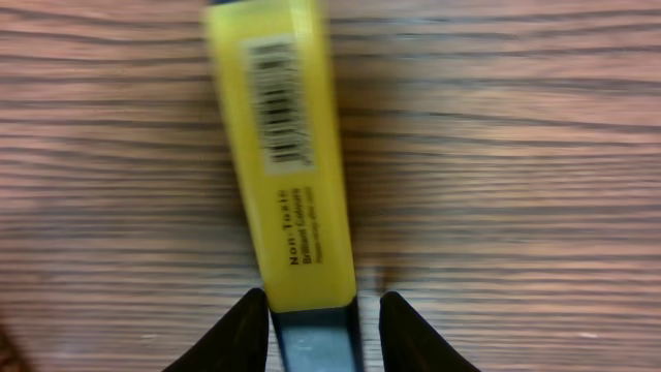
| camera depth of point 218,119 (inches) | 3.7 |
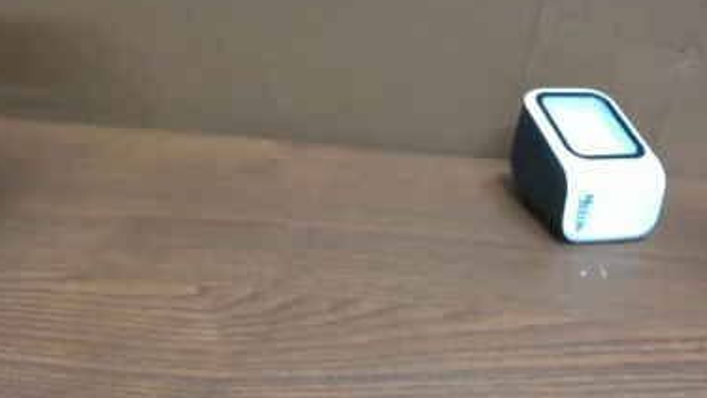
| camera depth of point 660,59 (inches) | 23.2 |
